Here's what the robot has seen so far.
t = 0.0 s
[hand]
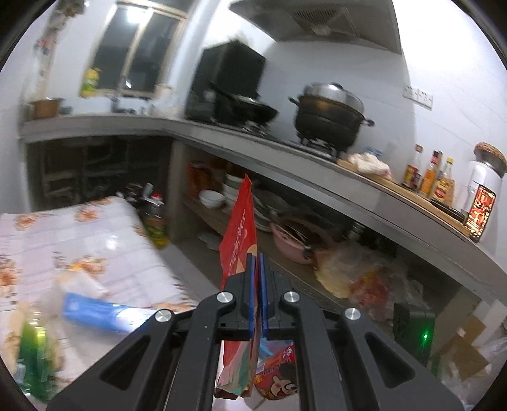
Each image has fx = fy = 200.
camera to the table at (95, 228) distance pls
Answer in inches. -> About 17.2 inches.
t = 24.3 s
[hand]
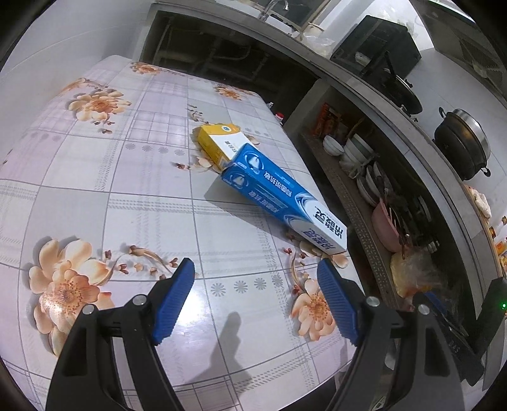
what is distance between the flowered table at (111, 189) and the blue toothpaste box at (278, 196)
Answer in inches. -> 7.7 inches
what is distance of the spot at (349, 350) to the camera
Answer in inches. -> Estimated at 7.7 inches.
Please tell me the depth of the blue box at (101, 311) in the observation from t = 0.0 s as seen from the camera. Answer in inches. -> 7.8 inches from the camera.
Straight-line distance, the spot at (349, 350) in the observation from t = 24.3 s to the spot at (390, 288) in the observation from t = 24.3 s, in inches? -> They're about 20.8 inches apart.
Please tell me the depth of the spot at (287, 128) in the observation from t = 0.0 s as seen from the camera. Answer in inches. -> Its depth is about 45.1 inches.
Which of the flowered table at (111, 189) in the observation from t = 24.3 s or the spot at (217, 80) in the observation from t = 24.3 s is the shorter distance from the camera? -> I'd say the flowered table at (111, 189) in the observation from t = 24.3 s.
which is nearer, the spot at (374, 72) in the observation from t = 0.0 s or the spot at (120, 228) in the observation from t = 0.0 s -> The spot at (120, 228) in the observation from t = 0.0 s, I think.
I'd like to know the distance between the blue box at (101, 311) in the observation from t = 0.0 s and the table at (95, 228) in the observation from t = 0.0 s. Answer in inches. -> It comes to 13.9 inches.
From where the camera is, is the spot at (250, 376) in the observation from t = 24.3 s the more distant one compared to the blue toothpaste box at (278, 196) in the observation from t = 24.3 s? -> no
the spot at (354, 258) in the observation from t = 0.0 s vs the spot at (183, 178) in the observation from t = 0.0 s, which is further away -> I think the spot at (183, 178) in the observation from t = 0.0 s.
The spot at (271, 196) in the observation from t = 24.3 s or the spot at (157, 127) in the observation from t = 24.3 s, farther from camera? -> That's the spot at (157, 127) in the observation from t = 24.3 s.
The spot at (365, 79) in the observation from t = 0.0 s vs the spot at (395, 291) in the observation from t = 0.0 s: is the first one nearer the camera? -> no
